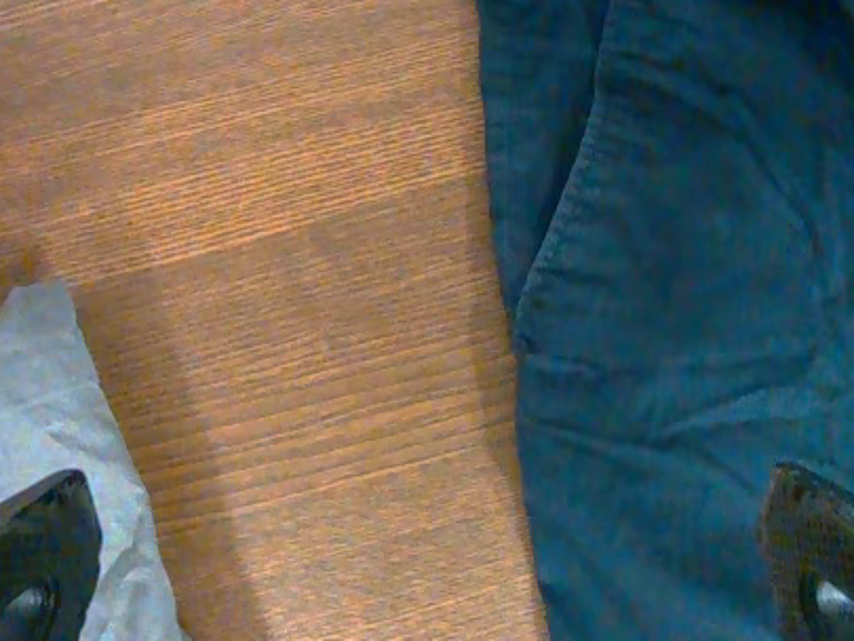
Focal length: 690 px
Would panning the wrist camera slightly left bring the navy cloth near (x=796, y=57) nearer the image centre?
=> no
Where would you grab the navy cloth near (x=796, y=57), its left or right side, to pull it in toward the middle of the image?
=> left
